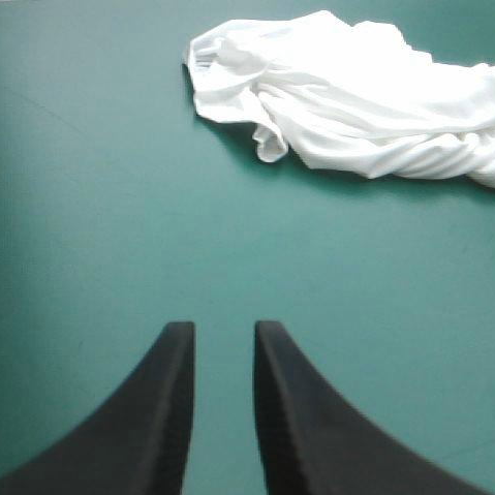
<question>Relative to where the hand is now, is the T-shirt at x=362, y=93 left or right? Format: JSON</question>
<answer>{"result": "right"}</answer>
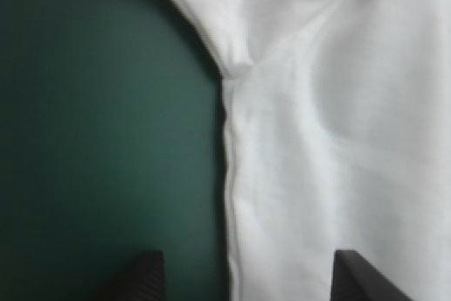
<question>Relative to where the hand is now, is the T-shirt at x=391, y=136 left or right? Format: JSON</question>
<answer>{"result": "right"}</answer>
